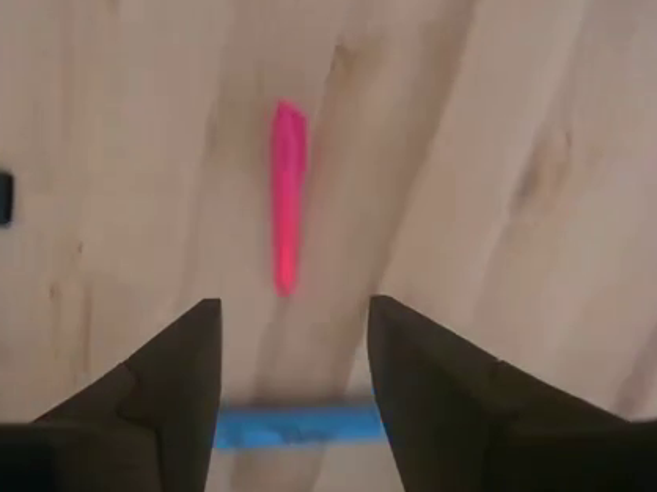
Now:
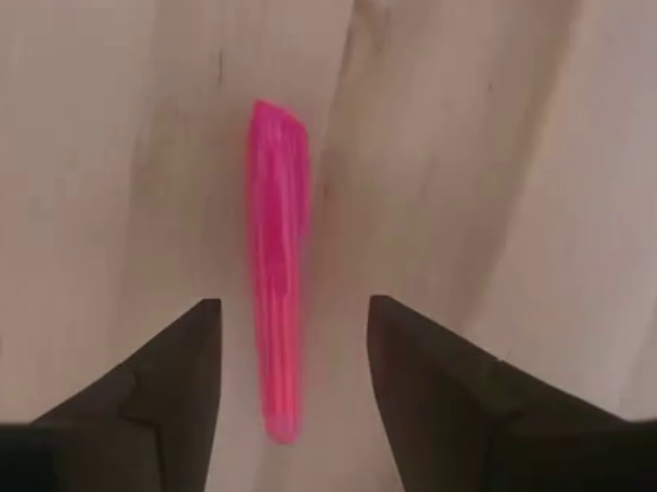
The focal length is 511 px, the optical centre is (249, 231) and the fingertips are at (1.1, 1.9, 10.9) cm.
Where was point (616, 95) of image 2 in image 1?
[485, 101]
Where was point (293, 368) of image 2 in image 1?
[294, 251]
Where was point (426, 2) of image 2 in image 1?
[378, 47]
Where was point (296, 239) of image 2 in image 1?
[298, 180]
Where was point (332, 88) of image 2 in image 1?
[322, 93]
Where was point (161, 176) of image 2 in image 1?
[222, 138]
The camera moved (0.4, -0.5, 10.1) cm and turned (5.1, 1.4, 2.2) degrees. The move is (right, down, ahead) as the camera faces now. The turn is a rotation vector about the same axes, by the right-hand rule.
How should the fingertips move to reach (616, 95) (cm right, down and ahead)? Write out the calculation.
In image 1: (485, 101)
Lens distortion: small
Corrected for the turn = (485, 101) rotated by (-5.1, -1.4, -2.2) degrees = (462, 141)
Disparity in x = 462 - 616 = -154 px
Pixels from centre = 462 - 249 = 213 px
Depth = (focal length * move right - pixels from centre * move ahead) / disparity = (511 * 0.4 - 213 * 10.1) / (-154) = (204.4 - 2151.3) / (-154) = -1946.9 / (-154) = 12.6 cm
Right of the camera ≈ 9.2 cm
Down from the camera ≈ -3.4 cm
From the fingertips = (right, down, depth) - fingertips = (9.2, -3.4, 12.6) - (1.1, 1.9, 10.9) = (8.1, -5.3, 1.7) cm
Between the fingers? no
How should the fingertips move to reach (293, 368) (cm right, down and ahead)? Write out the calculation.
In image 1: (294, 251)
Lens distortion: small
Corrected for the turn = (294, 251) rotated by (-5.1, -1.4, -2.2) degrees = (283, 295)
Disparity in y = 295 - 368 = -73 px
Pixels from centre = 295 - 231 = 64 px
Depth = (focal length * move down - pixels from centre * move ahead) / disparity = (511 * (-0.5) - 64 * 10.1) / (-73) = (-255.5 - 646.4) / (-73) = -901.9 / (-73) = 12.4 cm
Right of the camera = (x - centre x) * depth / focal length = (293 - 249) * 12.4 / 511 = 1.1 cm
Down from the camera = (y - centre y) * depth / focal length = (368 - 231) * 12.4 / 511 = 3.3 cm
From the fingertips = (right, down, depth) - fingertips = (1.1, 3.3, 12.4) - (1.1, 1.9, 10.9) = (0.0, 1.4, 1.5) cm
Between the fingers? no
